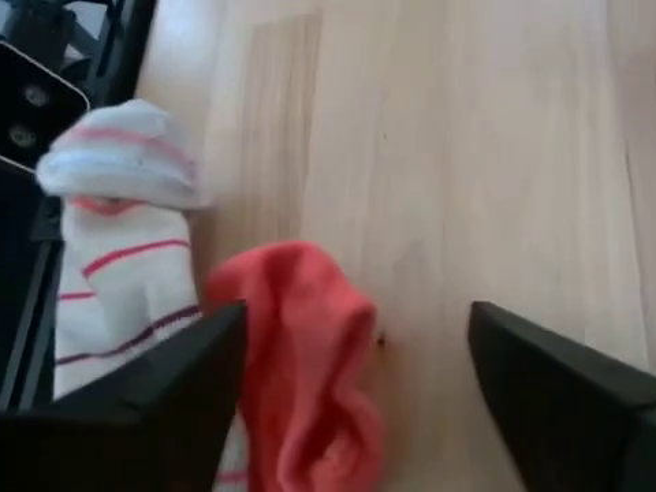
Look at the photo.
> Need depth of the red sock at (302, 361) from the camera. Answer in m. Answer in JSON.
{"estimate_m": 0.102}
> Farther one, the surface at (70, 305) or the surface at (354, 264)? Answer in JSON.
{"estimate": "surface at (354, 264)"}
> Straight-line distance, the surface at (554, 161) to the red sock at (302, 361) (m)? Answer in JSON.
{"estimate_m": 0.093}
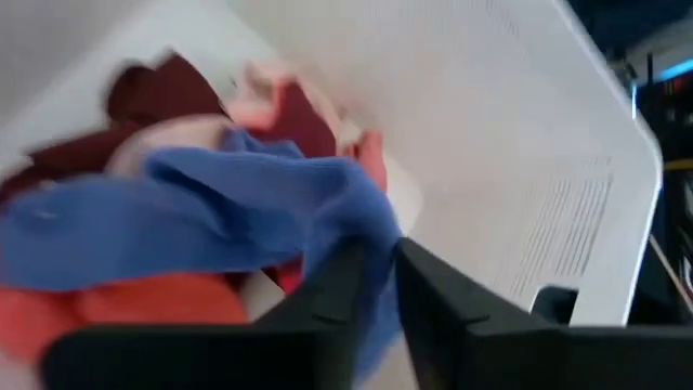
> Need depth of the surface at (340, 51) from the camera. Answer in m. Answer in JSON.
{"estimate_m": 0.304}
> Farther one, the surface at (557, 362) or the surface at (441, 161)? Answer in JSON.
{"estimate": "surface at (441, 161)"}
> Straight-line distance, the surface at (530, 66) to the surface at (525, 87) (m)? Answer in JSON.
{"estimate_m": 0.017}
